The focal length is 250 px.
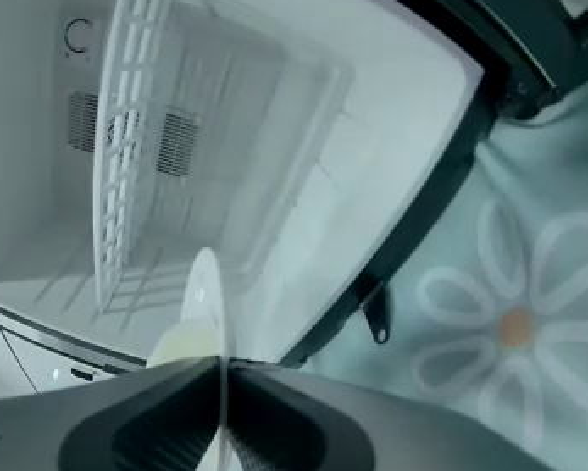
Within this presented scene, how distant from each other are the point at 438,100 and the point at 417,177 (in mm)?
50

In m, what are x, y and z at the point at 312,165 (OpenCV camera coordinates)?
(0.025, -0.086, 0.316)

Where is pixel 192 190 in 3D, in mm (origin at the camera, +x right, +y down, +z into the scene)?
(-146, -67, 349)

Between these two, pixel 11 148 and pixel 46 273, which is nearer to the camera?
pixel 11 148

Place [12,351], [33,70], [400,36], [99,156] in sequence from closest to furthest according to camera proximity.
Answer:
[400,36]
[99,156]
[33,70]
[12,351]

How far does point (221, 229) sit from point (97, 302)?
214mm

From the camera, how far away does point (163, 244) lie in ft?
1.255

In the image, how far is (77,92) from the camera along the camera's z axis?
0.752 feet

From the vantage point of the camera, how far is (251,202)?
372 millimetres

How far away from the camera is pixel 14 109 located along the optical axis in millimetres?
164

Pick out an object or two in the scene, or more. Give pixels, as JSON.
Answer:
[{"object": "wire shelf", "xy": [122, 124]}, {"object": "plate", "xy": [205, 310]}]

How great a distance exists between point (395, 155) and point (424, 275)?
90mm

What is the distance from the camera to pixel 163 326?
0.938 ft

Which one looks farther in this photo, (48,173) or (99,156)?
(48,173)

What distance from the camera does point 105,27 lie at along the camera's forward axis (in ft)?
0.646

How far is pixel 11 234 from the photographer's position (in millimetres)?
214

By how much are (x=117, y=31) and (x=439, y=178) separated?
22.2 centimetres

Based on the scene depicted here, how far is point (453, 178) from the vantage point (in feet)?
0.559
